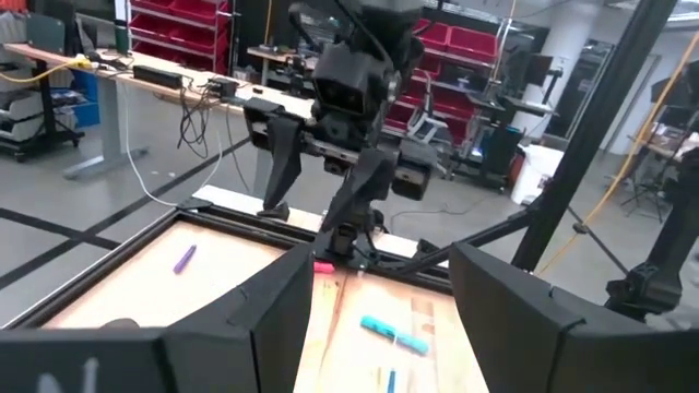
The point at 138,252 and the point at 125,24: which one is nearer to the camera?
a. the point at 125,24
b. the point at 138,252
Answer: b
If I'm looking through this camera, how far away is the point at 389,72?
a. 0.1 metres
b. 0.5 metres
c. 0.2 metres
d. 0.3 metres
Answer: d
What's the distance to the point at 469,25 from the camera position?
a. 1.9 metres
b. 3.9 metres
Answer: b
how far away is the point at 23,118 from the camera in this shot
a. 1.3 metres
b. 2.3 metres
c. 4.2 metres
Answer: b
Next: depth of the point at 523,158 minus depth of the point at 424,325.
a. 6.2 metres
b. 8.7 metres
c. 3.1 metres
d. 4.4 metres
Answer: c
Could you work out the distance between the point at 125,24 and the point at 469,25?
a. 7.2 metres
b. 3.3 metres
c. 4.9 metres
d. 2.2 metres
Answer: b
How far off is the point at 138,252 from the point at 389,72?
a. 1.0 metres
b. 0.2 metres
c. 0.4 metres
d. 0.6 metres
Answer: d
